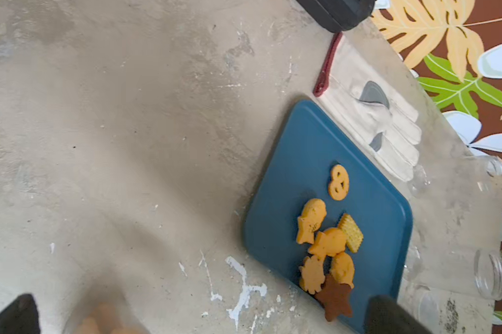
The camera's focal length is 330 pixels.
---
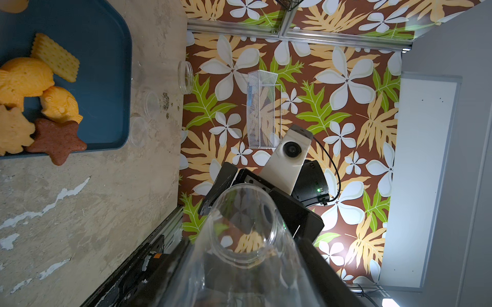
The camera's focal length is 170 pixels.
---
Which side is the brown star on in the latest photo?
left
